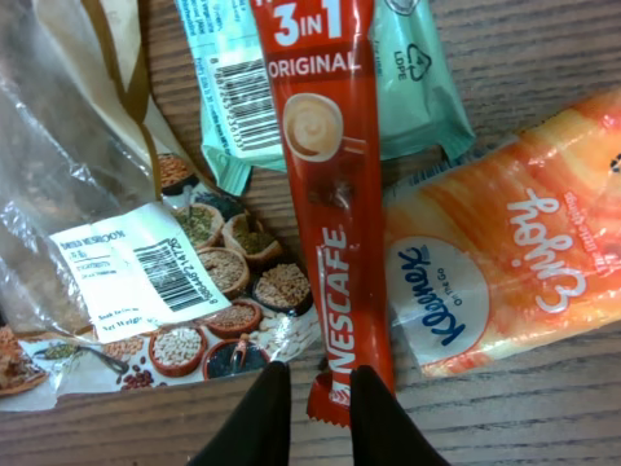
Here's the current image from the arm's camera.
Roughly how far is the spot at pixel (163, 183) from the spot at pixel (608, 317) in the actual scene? 0.12 m
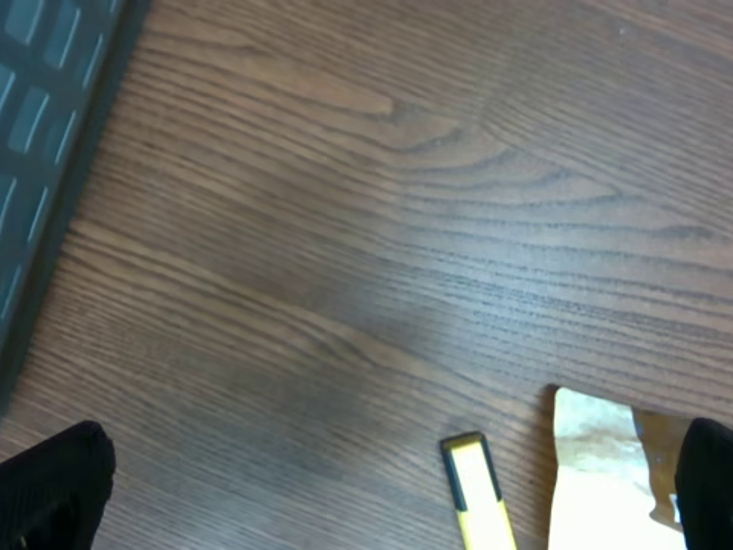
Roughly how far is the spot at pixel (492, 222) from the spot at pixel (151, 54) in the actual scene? 0.21 m
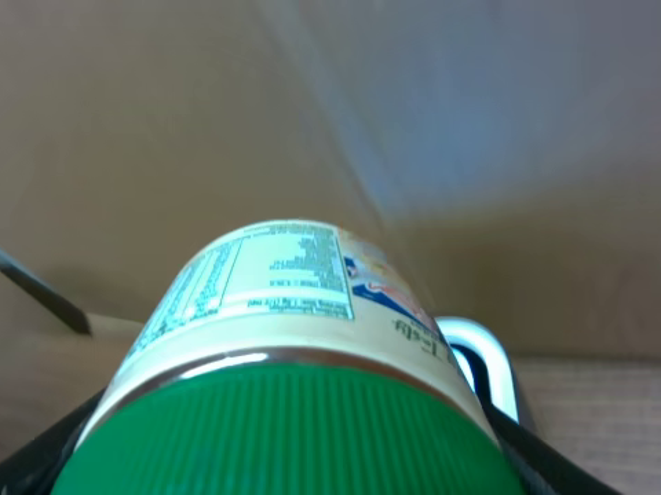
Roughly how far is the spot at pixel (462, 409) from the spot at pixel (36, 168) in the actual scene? 0.38 m
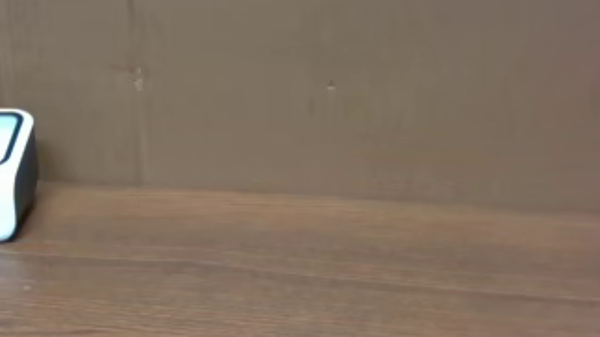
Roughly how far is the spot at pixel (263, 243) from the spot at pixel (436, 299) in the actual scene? 0.15 m
